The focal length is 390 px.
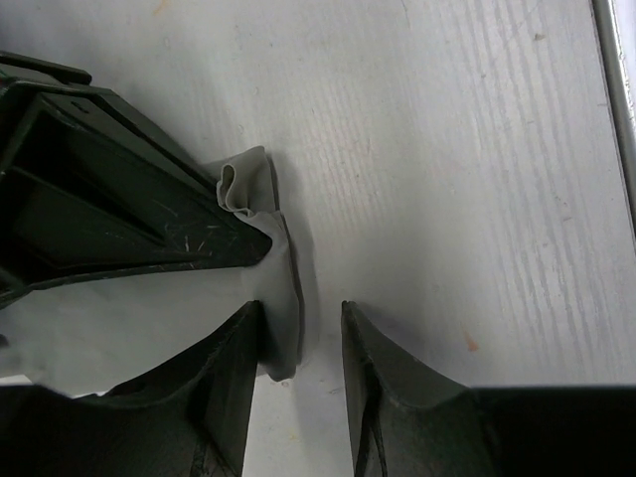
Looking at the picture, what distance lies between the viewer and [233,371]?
96 mm

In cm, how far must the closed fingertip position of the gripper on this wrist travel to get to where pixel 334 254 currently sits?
2.3

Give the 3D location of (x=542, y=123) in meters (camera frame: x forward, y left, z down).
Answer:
(0.124, -0.070, -0.038)

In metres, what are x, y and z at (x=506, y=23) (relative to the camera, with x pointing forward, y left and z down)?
(0.123, -0.058, -0.070)

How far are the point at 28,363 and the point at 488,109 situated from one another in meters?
0.26

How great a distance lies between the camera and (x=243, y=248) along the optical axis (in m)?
0.14

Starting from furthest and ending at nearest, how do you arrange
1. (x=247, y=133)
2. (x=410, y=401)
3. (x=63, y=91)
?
(x=247, y=133)
(x=63, y=91)
(x=410, y=401)

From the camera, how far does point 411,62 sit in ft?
0.44

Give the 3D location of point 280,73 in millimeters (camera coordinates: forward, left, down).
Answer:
(147, 17, -64)

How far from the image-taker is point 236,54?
0.497ft

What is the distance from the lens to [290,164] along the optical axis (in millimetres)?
151

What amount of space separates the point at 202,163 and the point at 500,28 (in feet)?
0.40

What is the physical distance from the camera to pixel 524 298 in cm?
13.3

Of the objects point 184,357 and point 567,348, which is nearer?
point 184,357

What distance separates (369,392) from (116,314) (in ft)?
0.51

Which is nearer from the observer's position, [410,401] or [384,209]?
[410,401]

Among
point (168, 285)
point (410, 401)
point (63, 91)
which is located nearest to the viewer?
point (410, 401)

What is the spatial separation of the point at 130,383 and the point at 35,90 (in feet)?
0.30

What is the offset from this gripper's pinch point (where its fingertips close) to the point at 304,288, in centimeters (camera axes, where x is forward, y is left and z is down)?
(0.8, 0.0, -0.6)

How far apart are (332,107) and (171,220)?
0.07 metres

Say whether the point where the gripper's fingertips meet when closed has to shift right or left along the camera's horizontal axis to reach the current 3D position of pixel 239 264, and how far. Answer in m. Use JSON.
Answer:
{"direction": "left", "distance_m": 0.023}

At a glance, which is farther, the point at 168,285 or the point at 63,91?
the point at 168,285

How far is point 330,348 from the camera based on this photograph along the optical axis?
15.7 centimetres

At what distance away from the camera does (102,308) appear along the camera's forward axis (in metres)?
0.19

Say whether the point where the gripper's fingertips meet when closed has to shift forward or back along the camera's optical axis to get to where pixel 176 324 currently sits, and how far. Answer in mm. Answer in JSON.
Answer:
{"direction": "forward", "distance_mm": 29}

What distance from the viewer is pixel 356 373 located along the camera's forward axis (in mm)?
99

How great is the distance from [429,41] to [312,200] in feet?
0.23
